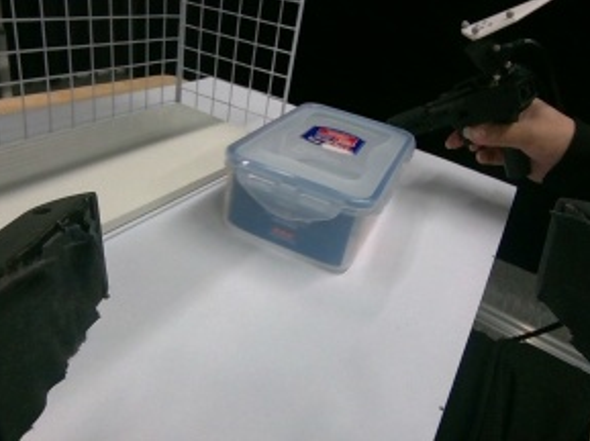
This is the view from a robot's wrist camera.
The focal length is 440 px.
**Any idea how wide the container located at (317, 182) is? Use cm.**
Approx. 13 cm

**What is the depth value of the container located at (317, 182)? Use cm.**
Approx. 32 cm

